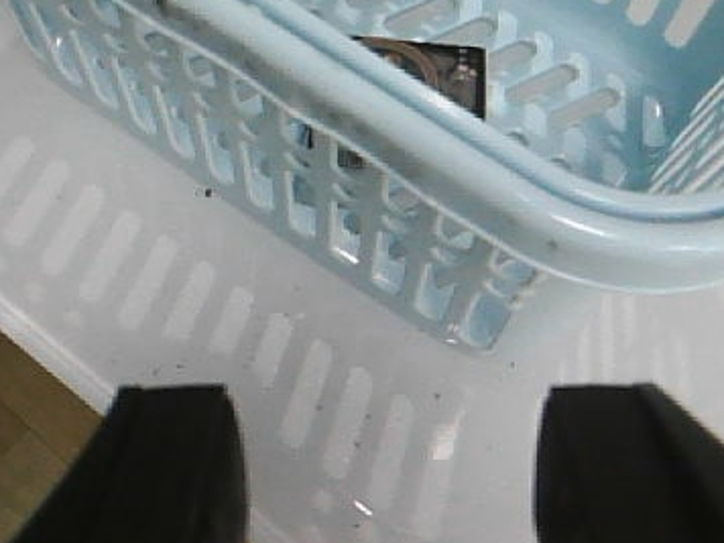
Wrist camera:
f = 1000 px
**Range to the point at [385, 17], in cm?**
45.2 centimetres

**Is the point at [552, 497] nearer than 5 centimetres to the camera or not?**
no

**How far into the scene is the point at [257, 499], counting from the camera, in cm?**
37.3 centimetres

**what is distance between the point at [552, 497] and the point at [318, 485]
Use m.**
0.277 metres

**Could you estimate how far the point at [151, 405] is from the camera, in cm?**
10.7 centimetres

